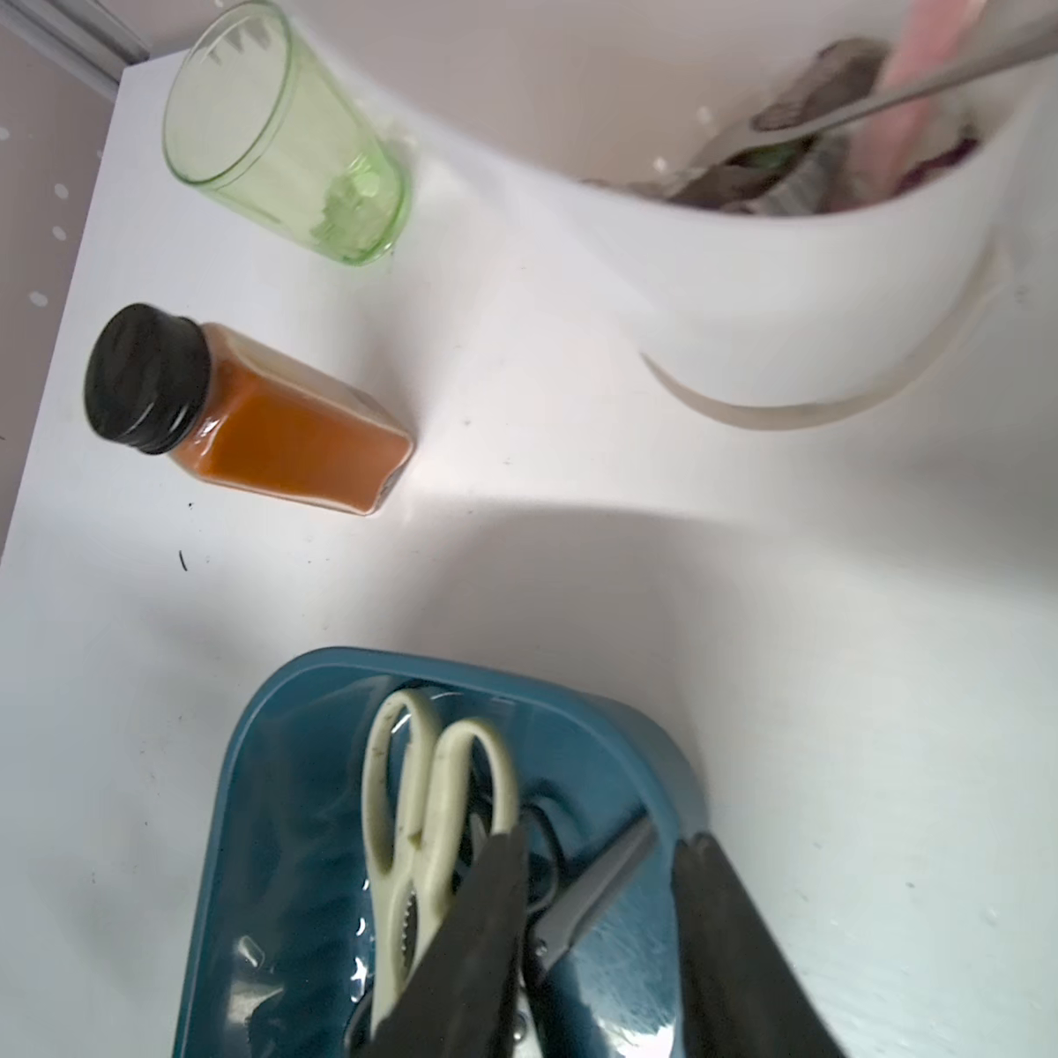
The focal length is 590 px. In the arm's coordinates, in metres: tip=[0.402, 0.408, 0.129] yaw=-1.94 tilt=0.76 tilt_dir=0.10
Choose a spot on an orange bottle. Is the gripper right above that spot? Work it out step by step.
Orange bottle: pixel (194, 391)
Spot straight below the gripper: (672, 798)
Offset right in the picture ≈ -0.139 m
Offset up in the picture ≈ 0.103 m
Picture right, in the arm's axes = (cos(yaw), sin(yaw)) = (cos(-1.94), sin(-1.94)) = (-0.361, -0.933)
Picture up, in the arm's axes = (-sin(yaw), cos(yaw)) = (0.933, -0.361)
Move = offset right * picture right + offset up * picture up = -0.139 * (-0.361, -0.933) + 0.103 * (0.933, -0.361) = (0.146, 0.093) m
New position = tip + move = (0.402, 0.408) + (0.146, 0.093) = (0.548, 0.501) m
Length of the move = sqrt(0.146^2 + 0.093^2) = 0.173 m
Lined up (within 0.02 m)? 0.173 >= 0.02, so no
